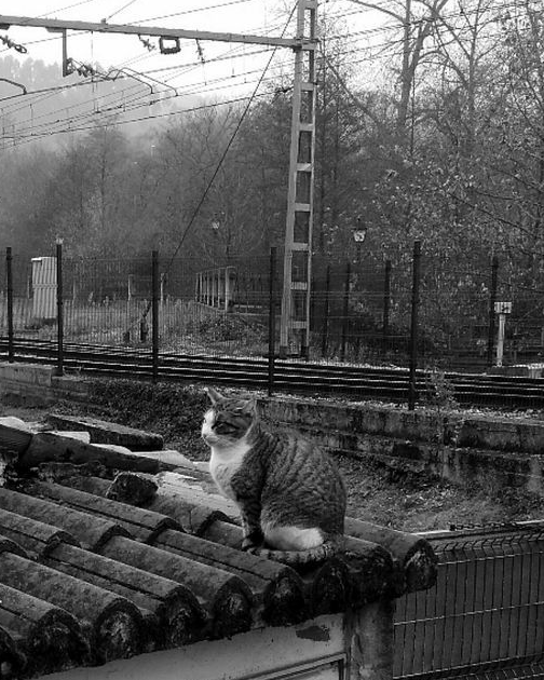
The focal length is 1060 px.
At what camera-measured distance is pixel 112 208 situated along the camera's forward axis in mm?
25061

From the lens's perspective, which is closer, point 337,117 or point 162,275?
point 162,275

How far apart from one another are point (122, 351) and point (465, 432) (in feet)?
18.4

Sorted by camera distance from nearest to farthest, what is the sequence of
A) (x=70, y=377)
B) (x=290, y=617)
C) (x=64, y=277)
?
(x=290, y=617), (x=70, y=377), (x=64, y=277)

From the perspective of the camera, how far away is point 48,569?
2.84 metres

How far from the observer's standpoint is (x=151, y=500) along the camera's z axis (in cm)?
378

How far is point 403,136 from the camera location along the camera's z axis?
64.6 feet

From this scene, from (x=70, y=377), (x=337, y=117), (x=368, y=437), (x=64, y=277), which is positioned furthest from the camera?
(x=337, y=117)

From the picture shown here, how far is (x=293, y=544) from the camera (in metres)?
3.17

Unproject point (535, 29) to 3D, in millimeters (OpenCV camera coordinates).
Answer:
(2126, -2490, 8811)

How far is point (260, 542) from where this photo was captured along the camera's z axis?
327 centimetres

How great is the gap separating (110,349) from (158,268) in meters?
1.29

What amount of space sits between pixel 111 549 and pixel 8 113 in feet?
44.3

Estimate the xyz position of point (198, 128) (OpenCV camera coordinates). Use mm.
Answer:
(-1595, -4517, 23184)

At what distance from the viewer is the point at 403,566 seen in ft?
10.7

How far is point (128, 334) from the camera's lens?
14829 mm

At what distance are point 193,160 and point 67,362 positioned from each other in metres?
10.7

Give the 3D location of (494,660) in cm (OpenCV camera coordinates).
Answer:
(114, 164, 533)

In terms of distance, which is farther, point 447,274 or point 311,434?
point 447,274

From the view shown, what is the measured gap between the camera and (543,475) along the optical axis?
889 centimetres

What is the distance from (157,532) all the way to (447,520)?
6.02 metres

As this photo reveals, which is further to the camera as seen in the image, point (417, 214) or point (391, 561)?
point (417, 214)

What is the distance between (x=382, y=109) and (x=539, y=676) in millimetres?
15721
